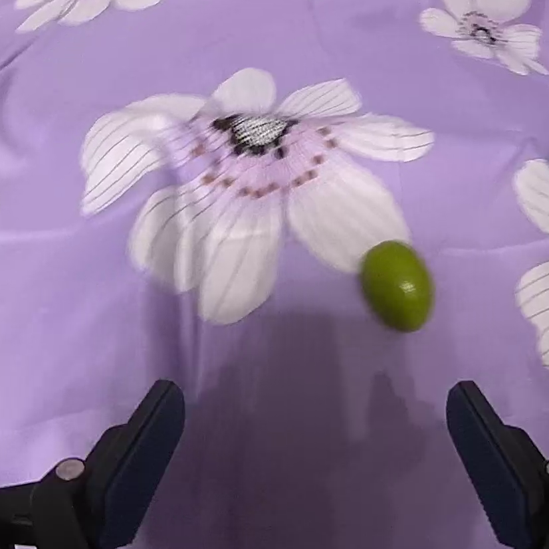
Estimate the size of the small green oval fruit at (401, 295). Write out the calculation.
Physical size ≈ 4.5 cm
Endpoints: (377, 245), (418, 329)
Apparent size = sqrt((418 - 377)^2 + (329 - 245)^2) = 93 px
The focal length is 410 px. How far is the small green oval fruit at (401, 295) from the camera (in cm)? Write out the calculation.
Depth = focal length * physical size / apparent size = 410 * 4.5 / 93 = 19.8 cm
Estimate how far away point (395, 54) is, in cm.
40.3
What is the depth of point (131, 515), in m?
0.070
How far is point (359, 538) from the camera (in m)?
0.139
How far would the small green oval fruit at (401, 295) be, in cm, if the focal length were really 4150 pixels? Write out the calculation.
Depth = focal length * physical size / apparent size = 4150 * 4.5 / 93 = 200.8 cm
